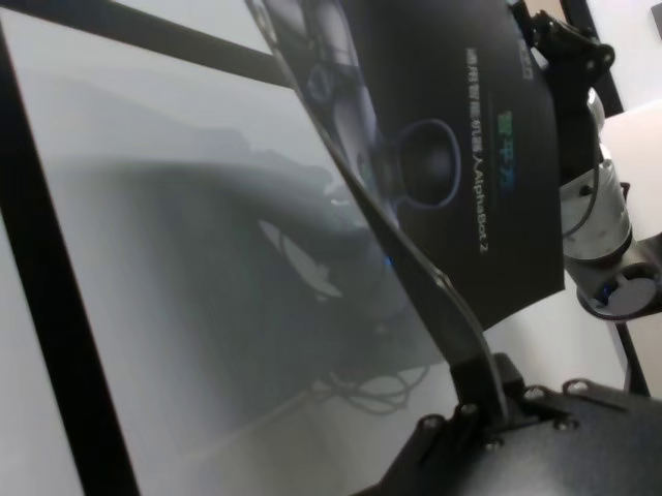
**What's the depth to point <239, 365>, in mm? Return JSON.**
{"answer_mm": 225}

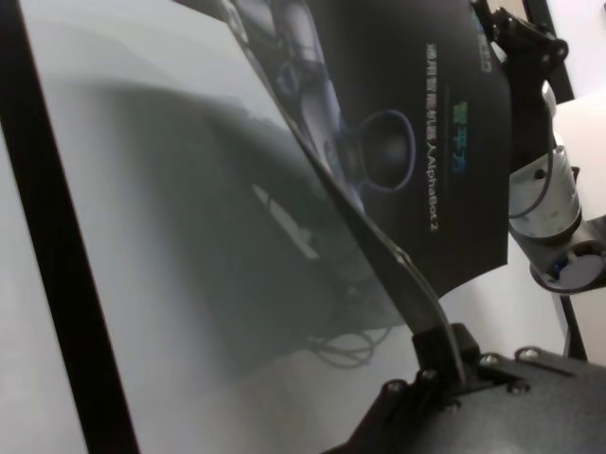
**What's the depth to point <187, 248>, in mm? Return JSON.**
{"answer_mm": 204}

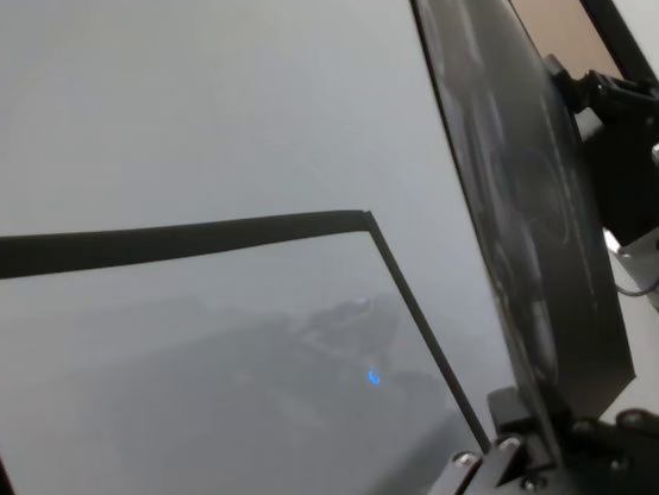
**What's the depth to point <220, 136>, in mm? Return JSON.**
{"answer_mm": 388}

